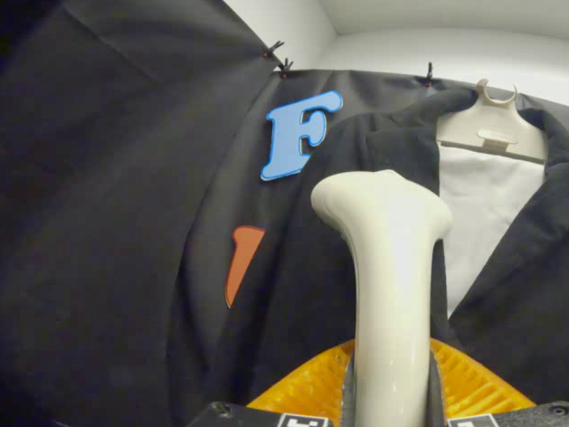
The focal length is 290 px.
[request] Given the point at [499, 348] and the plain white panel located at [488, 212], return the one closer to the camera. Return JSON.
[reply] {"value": "point at [499, 348]"}
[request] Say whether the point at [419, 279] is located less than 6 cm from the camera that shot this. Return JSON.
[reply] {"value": false}
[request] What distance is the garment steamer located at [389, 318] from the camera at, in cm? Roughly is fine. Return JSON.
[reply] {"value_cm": 11}
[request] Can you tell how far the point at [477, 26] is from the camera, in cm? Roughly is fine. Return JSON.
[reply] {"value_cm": 126}
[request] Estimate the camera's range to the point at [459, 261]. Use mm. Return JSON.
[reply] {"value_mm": 199}
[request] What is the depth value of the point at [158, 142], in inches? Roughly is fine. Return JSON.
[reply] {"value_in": 29}
